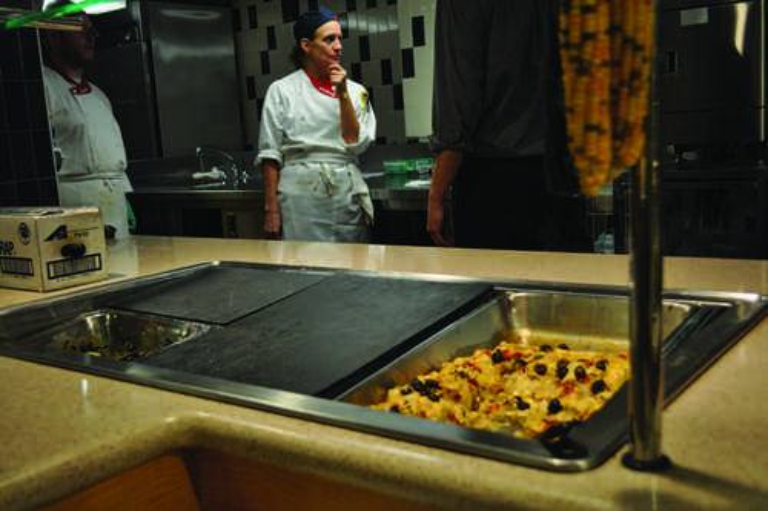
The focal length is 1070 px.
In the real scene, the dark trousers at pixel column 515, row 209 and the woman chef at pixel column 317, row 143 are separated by one hundred twenty-two centimetres, point to point.
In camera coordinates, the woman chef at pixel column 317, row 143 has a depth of four hundred seventeen centimetres.
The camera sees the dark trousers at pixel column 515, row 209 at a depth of three hundred eighteen centimetres.
